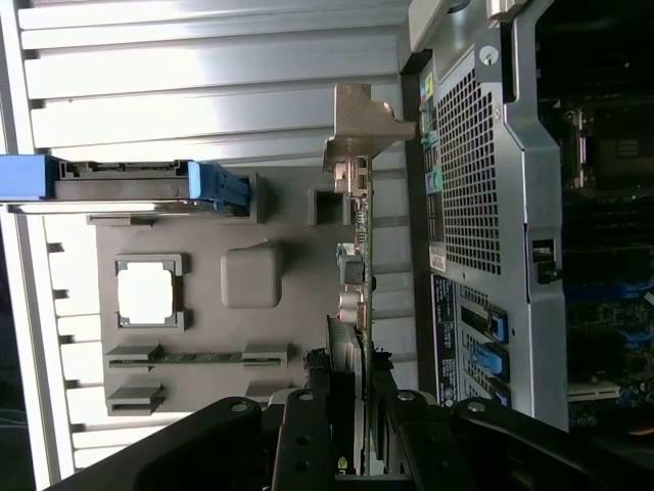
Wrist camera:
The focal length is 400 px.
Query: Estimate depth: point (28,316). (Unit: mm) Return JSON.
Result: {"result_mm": 343}
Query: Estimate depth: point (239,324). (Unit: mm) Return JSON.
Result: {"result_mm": 340}
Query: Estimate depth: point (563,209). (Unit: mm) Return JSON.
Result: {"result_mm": 324}
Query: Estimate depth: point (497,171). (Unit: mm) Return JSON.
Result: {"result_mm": 197}
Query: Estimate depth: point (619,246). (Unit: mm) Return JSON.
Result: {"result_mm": 327}
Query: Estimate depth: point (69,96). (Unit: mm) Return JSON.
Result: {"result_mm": 334}
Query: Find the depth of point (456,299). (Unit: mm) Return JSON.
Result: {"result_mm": 331}
